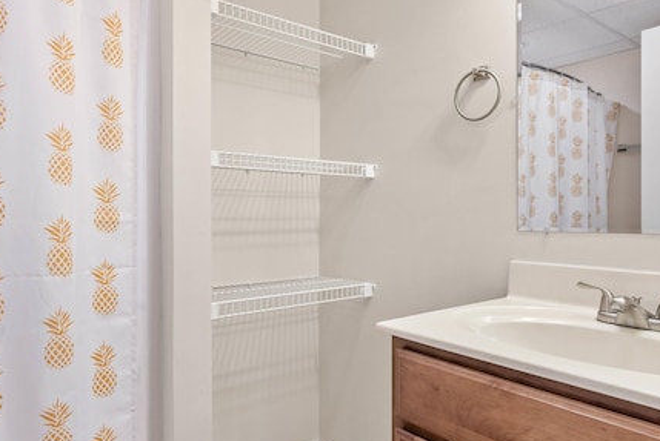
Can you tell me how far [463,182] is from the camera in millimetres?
1599

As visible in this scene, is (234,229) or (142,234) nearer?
(142,234)

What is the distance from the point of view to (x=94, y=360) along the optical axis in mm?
1115

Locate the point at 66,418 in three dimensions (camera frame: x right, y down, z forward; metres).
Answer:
(-0.65, 0.49, 1.04)

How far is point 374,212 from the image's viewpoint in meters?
1.88

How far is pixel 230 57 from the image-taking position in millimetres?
1798

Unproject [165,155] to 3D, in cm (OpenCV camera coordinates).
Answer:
(-48, -19, 131)

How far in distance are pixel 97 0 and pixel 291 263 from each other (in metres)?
1.20

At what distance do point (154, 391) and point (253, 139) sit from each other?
104 cm

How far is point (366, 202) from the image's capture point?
1.91 m

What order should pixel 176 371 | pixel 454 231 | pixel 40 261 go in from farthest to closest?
pixel 454 231 → pixel 176 371 → pixel 40 261

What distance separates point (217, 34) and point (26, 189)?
0.98m

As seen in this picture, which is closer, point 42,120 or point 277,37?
point 42,120

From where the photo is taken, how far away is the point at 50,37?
1.06 meters

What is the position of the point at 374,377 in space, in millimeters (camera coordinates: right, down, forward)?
(170, 629, 1838)

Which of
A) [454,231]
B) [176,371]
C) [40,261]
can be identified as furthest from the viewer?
[454,231]

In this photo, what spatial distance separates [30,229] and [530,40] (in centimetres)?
146

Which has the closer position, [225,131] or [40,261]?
[40,261]

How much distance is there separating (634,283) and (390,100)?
100 cm

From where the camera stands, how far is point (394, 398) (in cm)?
110

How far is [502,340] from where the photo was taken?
121 cm

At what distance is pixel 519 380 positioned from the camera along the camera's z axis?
2.95 ft

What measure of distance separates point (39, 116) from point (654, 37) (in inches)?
58.8
